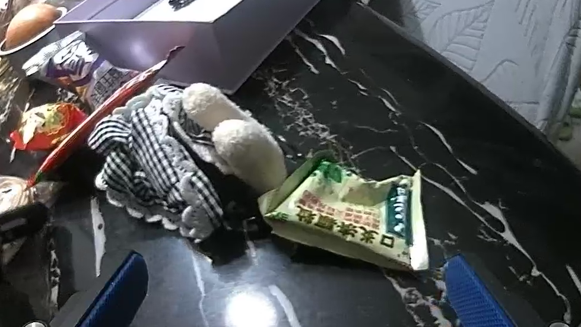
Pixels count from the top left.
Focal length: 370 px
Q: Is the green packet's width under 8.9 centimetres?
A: yes
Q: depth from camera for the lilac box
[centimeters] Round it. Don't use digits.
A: twenty-four centimetres
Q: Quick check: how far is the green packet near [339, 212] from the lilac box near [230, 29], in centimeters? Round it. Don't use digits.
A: fifteen centimetres
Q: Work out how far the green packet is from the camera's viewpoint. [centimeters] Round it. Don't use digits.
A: sixteen centimetres
